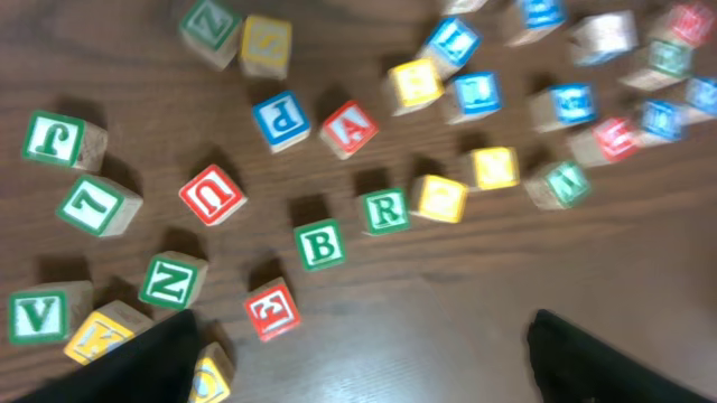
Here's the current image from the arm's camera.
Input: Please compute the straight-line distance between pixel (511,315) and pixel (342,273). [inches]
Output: 5.9
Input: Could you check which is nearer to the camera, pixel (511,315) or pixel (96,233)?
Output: pixel (96,233)
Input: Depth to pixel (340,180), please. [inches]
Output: 11.2
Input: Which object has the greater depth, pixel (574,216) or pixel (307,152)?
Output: pixel (574,216)
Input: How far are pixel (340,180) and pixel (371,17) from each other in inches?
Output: 5.3
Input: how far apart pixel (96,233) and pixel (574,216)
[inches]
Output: 14.4
